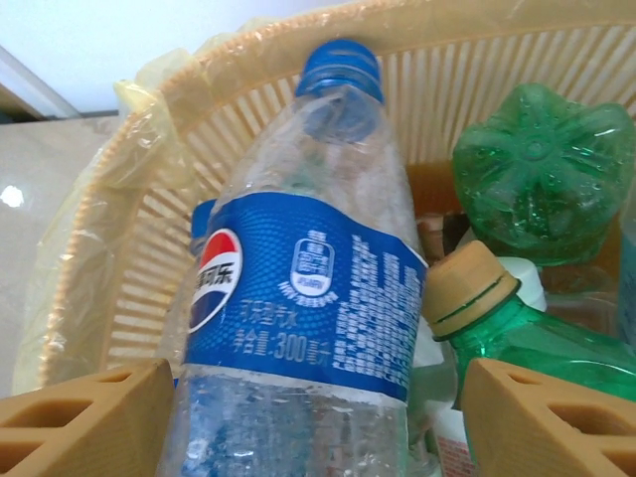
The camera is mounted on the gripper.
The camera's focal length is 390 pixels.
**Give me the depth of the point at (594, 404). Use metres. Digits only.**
0.069

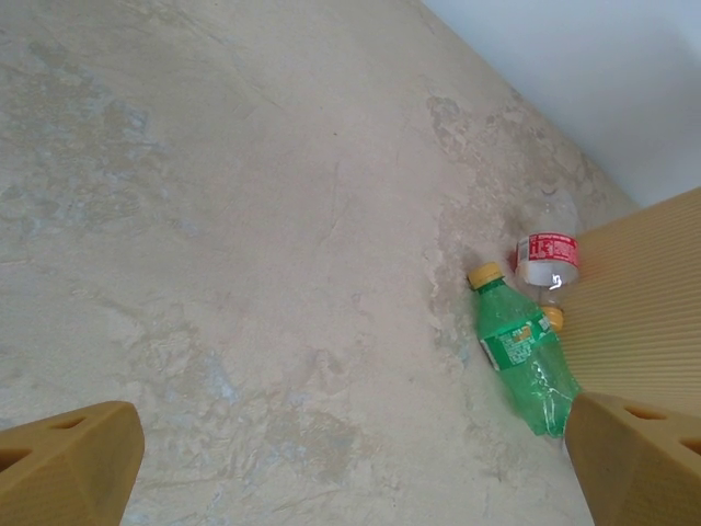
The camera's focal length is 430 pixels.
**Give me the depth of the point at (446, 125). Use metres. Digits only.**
0.471

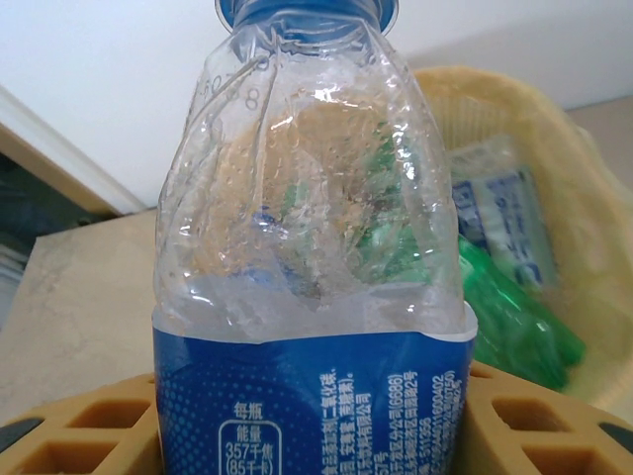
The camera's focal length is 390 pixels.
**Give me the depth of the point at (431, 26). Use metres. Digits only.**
0.476

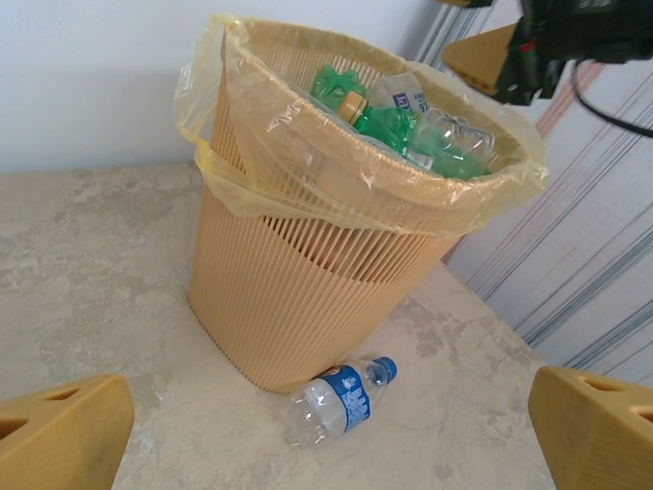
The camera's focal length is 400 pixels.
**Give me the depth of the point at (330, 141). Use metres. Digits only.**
0.238

